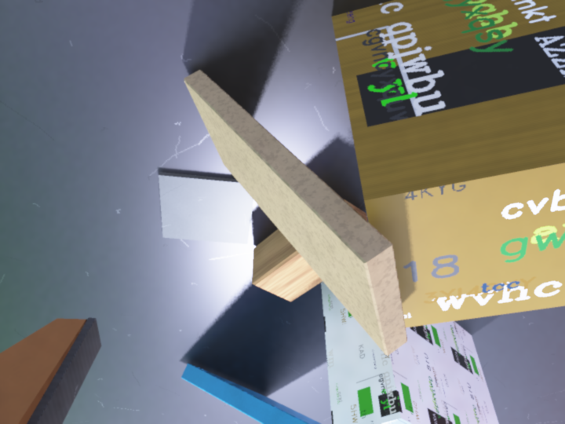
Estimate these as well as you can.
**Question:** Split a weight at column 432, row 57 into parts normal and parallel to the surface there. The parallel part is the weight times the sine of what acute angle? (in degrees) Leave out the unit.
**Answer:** 90

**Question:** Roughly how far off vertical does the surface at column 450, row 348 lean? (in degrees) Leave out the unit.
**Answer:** 0

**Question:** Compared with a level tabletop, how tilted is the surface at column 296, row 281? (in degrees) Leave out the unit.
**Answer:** 0

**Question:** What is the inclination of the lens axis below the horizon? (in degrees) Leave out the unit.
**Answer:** 43

